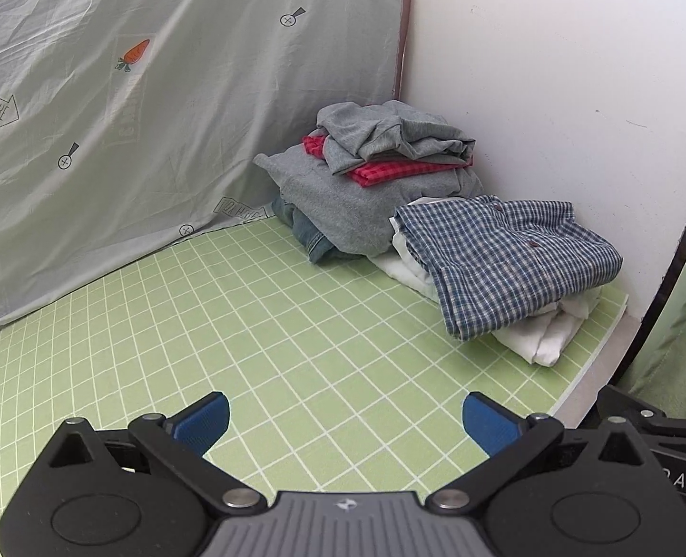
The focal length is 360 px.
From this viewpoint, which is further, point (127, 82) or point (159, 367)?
point (127, 82)

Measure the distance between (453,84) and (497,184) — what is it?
22.7 cm

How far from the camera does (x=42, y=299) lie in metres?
0.520

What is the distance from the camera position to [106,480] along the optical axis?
0.175 feet

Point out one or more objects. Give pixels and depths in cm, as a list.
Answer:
- grey printed sheet (132,108): 50.8 cm
- white wall (561,84): 44.3 cm
- folded blue checked shirt (504,255): 39.6 cm
- folded white garment (537,331): 39.0 cm
- green grid mat (251,327): 46.2 cm

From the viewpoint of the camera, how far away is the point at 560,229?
1.550ft

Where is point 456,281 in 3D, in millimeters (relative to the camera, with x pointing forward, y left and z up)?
(383, -127, -2)

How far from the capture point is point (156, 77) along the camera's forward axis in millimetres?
501

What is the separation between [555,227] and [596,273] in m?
0.111

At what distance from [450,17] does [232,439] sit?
2.635 feet

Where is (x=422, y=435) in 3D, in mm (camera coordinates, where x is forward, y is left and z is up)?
(327, -81, -157)

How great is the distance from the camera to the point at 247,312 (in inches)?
19.16

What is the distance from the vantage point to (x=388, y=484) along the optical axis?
11.19 inches

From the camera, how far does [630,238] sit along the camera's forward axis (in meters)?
0.434

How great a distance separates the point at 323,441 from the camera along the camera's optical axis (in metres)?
0.326

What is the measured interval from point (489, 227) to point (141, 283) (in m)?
0.564

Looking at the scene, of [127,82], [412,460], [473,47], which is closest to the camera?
[412,460]

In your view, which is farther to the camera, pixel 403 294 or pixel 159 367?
pixel 403 294
